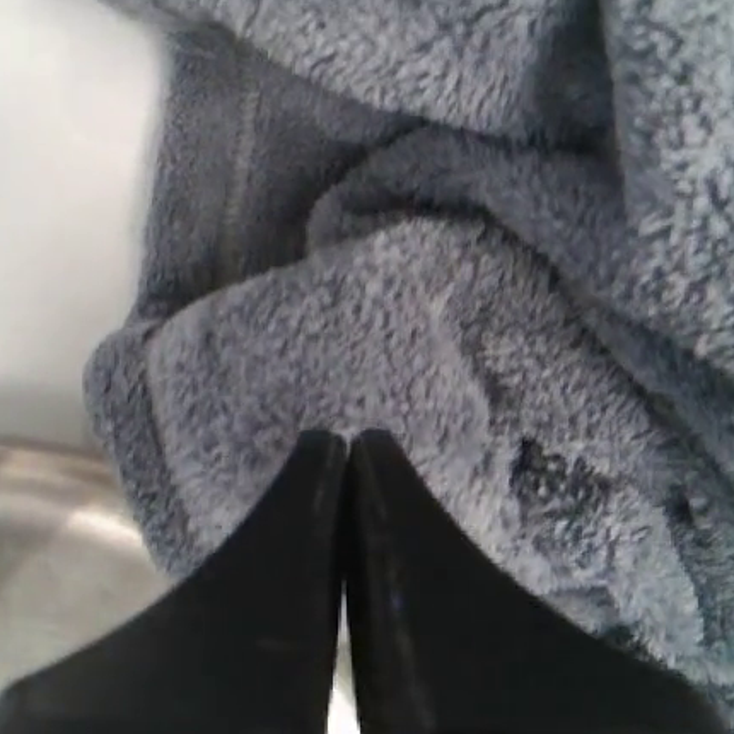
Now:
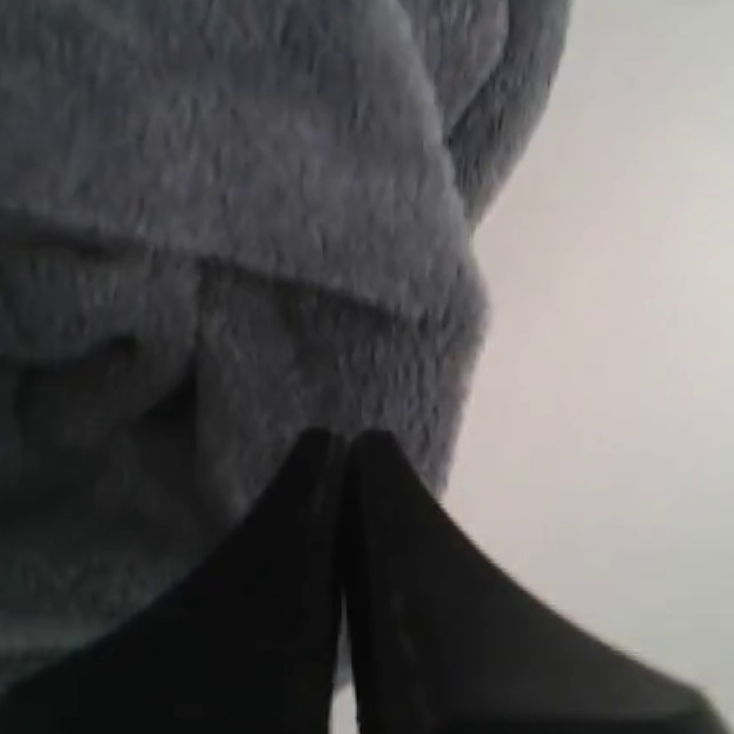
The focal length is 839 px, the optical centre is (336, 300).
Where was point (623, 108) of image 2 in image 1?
out of view
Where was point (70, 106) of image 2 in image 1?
out of view
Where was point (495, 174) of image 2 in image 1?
out of view
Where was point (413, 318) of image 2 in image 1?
out of view
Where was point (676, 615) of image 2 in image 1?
out of view
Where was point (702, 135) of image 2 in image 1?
out of view
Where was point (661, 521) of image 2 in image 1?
out of view
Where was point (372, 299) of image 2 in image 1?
out of view
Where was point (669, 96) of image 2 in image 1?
out of view
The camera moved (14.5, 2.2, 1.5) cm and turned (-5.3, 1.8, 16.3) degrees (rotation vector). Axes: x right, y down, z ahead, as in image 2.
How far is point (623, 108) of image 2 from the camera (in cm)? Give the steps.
Match in image 1: out of view, so can't triangulate
Depth ≈ 19.0 cm
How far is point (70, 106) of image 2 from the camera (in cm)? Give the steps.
Match in image 1: out of view, so can't triangulate
Depth ≈ 13.0 cm
